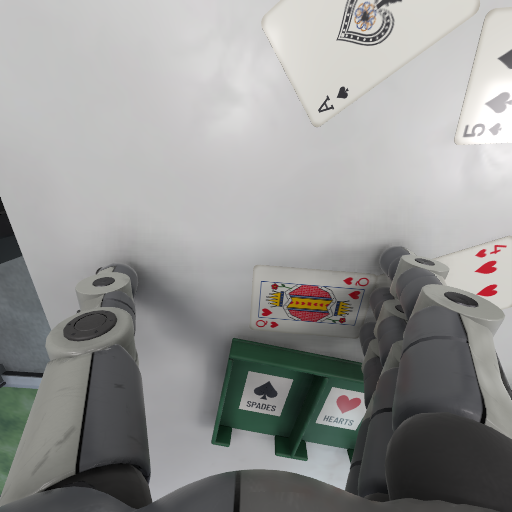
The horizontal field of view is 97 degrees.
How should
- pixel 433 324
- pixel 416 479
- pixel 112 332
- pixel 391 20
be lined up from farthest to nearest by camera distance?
pixel 391 20 → pixel 112 332 → pixel 433 324 → pixel 416 479

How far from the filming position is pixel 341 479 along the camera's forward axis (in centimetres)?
25.3

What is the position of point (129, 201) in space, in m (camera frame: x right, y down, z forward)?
(-0.084, -0.036, 0.148)

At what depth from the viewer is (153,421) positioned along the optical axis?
0.23m

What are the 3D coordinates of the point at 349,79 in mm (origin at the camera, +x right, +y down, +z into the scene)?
(49, -93, 118)

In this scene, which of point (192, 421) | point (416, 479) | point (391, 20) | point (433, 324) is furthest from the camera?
point (192, 421)

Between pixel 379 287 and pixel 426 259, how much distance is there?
42 mm

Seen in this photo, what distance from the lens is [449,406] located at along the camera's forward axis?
0.04m

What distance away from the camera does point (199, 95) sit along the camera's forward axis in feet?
0.41

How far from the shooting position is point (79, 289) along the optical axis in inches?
4.61

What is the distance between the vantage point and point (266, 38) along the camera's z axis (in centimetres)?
11.4

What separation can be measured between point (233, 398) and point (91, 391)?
0.17 metres

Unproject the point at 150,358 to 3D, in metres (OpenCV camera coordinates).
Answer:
(-0.094, 0.091, 0.199)

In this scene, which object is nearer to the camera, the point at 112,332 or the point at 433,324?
the point at 433,324

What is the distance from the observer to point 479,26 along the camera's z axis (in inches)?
4.28

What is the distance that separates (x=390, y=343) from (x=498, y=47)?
0.509 feet

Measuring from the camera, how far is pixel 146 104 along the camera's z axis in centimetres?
12.7

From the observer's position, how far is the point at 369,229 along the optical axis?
148 millimetres

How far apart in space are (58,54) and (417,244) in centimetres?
23.8

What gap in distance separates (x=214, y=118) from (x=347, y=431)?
0.945 ft

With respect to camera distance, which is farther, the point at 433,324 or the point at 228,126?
the point at 228,126

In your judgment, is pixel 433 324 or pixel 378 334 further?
pixel 378 334

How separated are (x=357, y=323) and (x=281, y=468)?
207 mm
